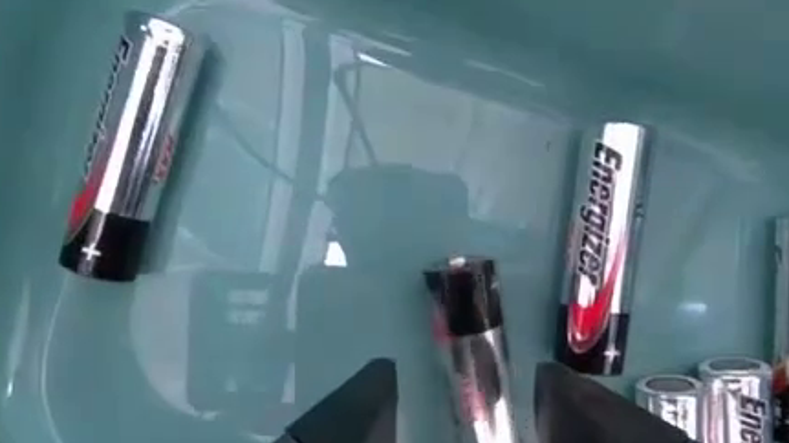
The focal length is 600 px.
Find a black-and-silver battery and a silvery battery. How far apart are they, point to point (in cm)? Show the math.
Black-and-silver battery: pixel (158, 59), depth ≈ 10.9 cm
Silvery battery: pixel (734, 376), depth ≈ 12.2 cm
Offset in the image plane ≈ 12.9 cm
Depth offset = 12.2 - 10.9 = 1.3 cm
Total distance = √(offset in the image plane² + depth offset²) = √(12.9² + 1.3²) = 13.0 cm
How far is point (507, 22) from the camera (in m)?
0.11
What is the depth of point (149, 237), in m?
0.12
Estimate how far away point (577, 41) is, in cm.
10.7
